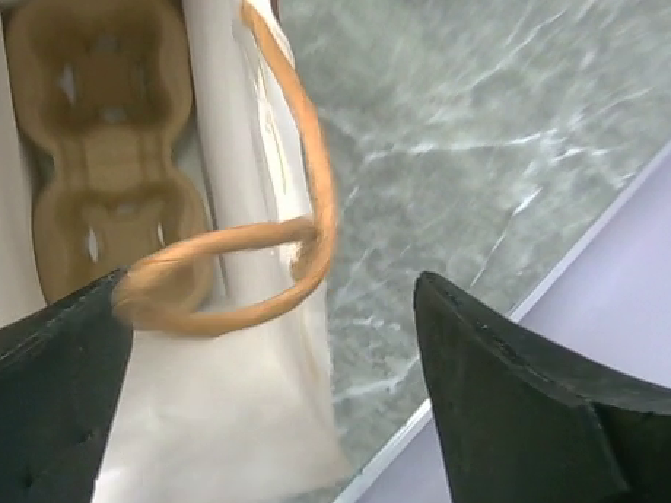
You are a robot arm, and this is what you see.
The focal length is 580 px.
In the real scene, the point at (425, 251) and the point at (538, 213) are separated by eleven centimetres, point to point.
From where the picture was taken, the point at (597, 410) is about seven centimetres away.
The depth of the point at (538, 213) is fifty centimetres.
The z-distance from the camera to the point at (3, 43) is thirty-one centimetres.
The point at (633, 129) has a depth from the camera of fifty-three centimetres.
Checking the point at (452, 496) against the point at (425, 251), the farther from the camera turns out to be the point at (425, 251).
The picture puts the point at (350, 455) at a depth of forty-seven centimetres.
